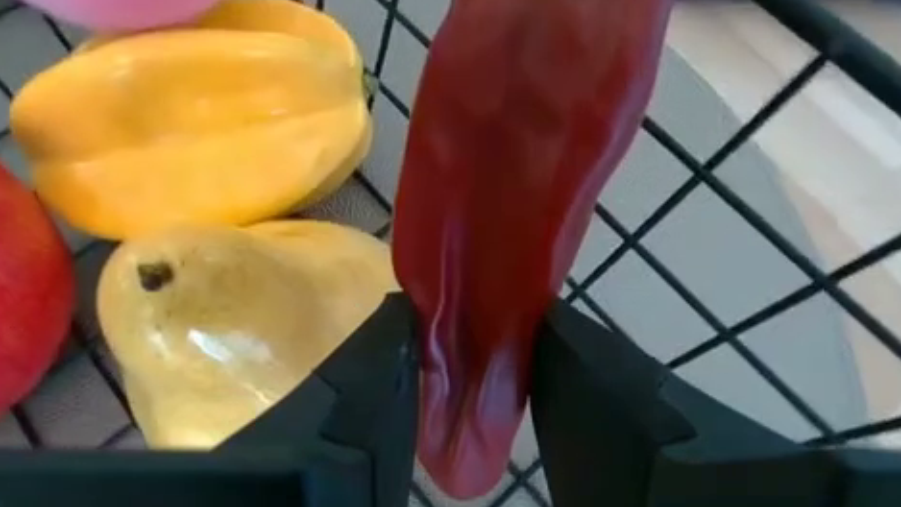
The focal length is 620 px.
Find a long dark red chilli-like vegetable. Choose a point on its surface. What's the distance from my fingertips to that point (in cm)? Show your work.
Where the fingertips would meet: pixel (466, 327), depth ≈ 10.9 cm
Long dark red chilli-like vegetable: pixel (535, 150), depth ≈ 8.6 cm
Forward = object depth - fingertip depth = 8.6 - 10.9 = -2.3 cm
Right of the fingertips ≈ 0.7 cm
Down from the fingertips ≈ -2.8 cm
Straight-line distance = √(forward² + right² + down²) = √((-2.3)² + 0.7² + (-2.8)²) = 3.7 cm
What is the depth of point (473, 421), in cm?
10.4
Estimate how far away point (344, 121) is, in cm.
16.5
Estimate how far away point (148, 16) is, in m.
0.149
